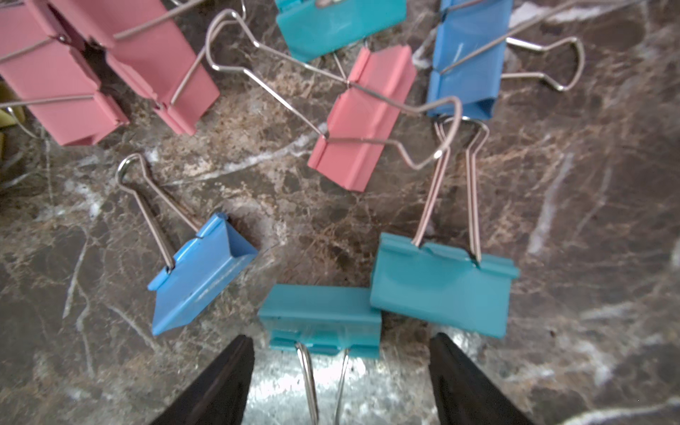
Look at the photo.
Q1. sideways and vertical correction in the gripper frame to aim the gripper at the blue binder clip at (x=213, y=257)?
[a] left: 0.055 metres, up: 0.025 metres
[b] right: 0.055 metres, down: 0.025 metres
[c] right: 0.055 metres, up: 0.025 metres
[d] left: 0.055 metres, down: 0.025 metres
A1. a

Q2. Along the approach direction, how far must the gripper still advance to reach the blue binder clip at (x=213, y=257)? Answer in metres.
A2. 0.022 metres

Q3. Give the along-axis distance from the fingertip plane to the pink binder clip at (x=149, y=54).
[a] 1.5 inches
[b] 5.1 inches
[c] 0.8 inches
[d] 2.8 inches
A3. a

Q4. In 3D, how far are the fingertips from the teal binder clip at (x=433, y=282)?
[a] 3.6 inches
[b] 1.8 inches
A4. b

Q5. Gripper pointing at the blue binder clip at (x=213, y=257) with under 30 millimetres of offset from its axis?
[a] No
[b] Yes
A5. a

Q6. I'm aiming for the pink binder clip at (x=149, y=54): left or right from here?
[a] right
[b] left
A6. b

